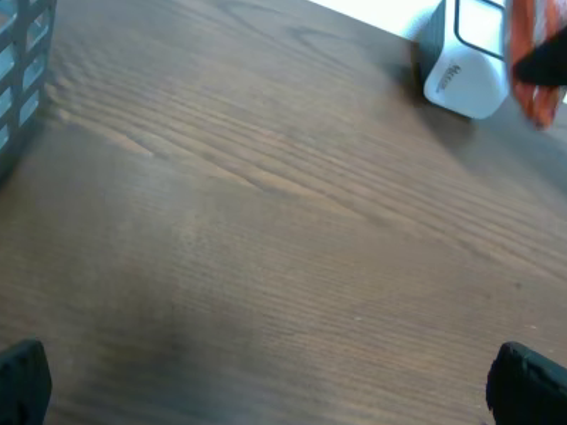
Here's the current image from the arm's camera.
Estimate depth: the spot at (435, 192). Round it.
I'd estimate 0.40 m.
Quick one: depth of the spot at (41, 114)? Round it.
Maybe 0.29 m.
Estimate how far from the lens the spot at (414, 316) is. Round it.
That's 0.30 m.
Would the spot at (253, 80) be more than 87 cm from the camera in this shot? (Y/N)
N
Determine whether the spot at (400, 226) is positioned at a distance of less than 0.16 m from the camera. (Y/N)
N
